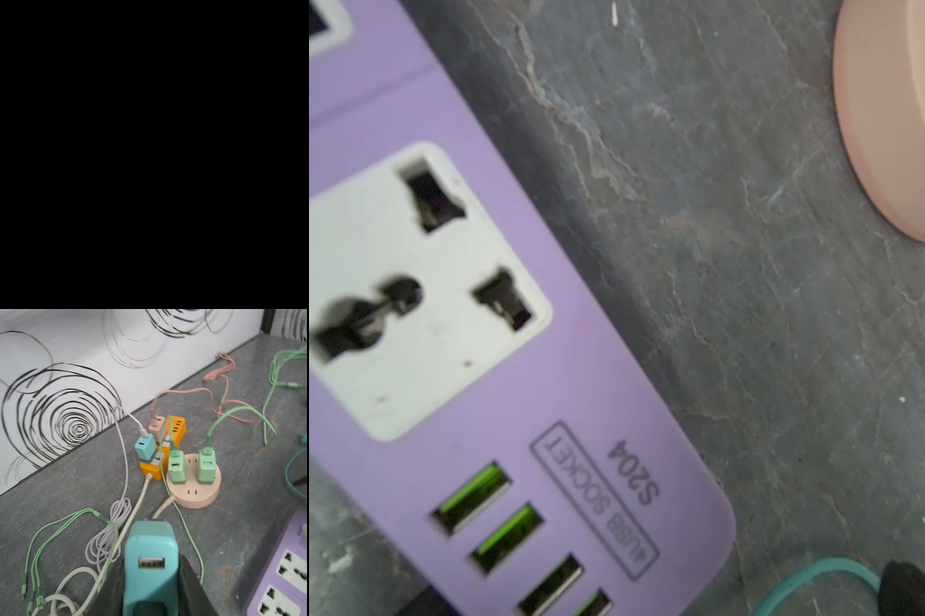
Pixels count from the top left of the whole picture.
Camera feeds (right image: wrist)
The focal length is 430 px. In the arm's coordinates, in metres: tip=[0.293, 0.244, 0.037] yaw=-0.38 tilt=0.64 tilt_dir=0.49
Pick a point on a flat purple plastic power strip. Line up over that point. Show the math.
Flat purple plastic power strip: at (451, 360)
Spot straight below the gripper: (673, 584)
Offset right in the image ≈ -0.044 m
Offset up in the image ≈ 0.047 m
Image right, in the arm's axes = (cos(yaw), sin(yaw)) = (cos(-0.38), sin(-0.38)) = (0.929, -0.371)
Image up, in the arm's axes = (-sin(yaw), cos(yaw)) = (0.371, 0.929)
Move = offset right · image right + offset up · image up = -0.044 · (0.929, -0.371) + 0.047 · (0.371, 0.929) = (-0.023, 0.060) m
New position = tip + move = (0.293, 0.244) + (-0.023, 0.060) = (0.270, 0.304) m
Distance to move = √((-0.023)² + 0.060²) = 0.064 m
Lined up before the move (within 0.02 m)? 0.064 ≥ 0.02, so no
